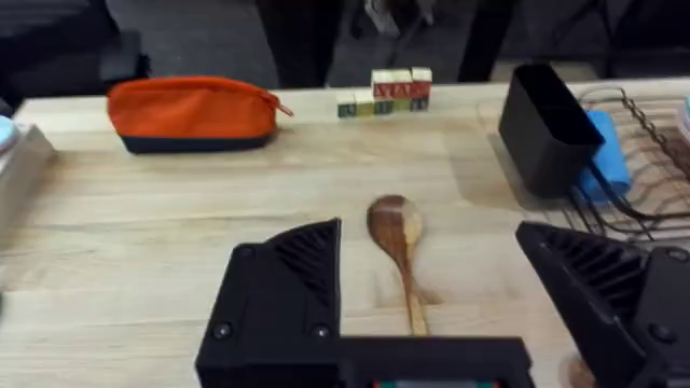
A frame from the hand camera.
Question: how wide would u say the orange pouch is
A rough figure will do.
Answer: about 11 cm

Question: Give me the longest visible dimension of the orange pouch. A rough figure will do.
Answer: about 25 cm

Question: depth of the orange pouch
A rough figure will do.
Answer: about 55 cm

